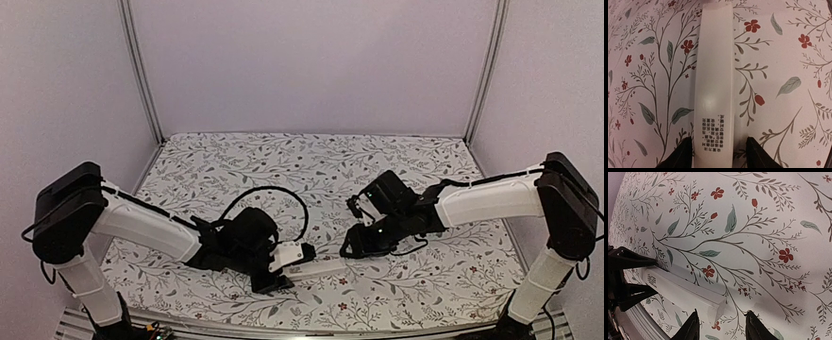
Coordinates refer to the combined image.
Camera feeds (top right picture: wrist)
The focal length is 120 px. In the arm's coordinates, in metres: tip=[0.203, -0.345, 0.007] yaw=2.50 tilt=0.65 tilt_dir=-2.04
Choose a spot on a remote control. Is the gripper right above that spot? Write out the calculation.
Remote control: pixel (715, 70)
Where the gripper would land: (719, 142)
Offset right in the picture ≈ 0.000 m
Offset up in the picture ≈ 0.057 m
Picture right, in the arm's axes = (cos(yaw), sin(yaw)) = (cos(2.50), sin(2.50)) = (-0.801, 0.598)
Picture up, in the arm's axes = (-sin(yaw), cos(yaw)) = (-0.598, -0.801)
Move = offset right × picture right + offset up × picture up = 0.000 × (-0.801, 0.598) + 0.057 × (-0.598, -0.801) = (-0.034, -0.046) m
Target = tip + move = (0.203, -0.345) + (-0.034, -0.046) = (0.169, -0.391) m
Distance to move = √((-0.034)² + (-0.046)²) = 0.057 m
Lined up (within 0.02 m)? 0.057 ≥ 0.02, so no
